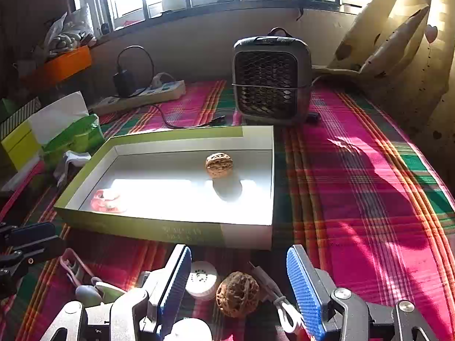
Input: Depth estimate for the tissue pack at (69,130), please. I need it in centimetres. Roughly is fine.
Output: 34 cm
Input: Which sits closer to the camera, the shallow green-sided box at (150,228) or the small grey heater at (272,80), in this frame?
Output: The shallow green-sided box
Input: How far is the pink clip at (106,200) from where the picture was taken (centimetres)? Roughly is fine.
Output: 22 cm
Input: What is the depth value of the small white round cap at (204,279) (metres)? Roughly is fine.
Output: 0.15 m
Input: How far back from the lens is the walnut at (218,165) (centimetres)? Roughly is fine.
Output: 24 cm
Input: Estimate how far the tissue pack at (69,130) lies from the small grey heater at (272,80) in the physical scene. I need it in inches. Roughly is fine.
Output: 15 in
